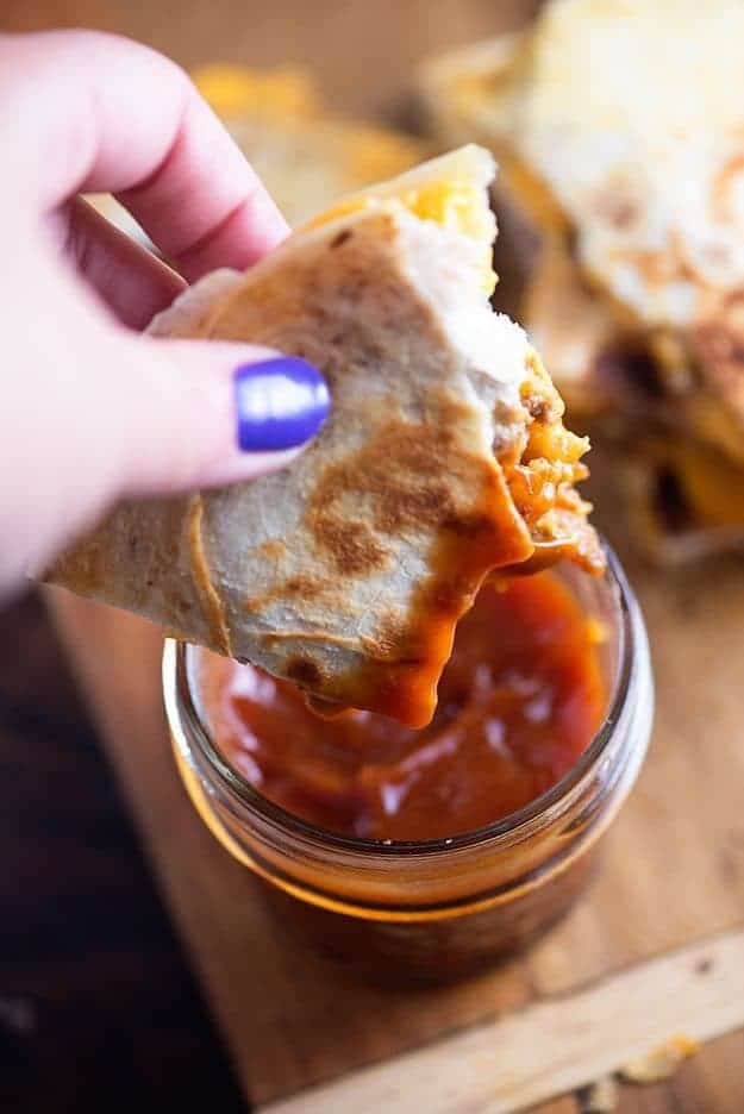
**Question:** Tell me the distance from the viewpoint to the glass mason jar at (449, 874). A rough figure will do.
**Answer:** Approximately 32 cm

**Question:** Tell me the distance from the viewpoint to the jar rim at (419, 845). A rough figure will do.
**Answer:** Approximately 31 cm

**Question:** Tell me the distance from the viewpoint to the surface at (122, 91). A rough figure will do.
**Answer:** Approximately 30 cm

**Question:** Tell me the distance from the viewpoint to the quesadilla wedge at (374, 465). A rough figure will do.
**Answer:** Approximately 29 cm

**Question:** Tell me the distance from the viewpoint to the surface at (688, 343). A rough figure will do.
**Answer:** Approximately 42 cm

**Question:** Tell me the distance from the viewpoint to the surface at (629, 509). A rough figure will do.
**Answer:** Approximately 44 cm

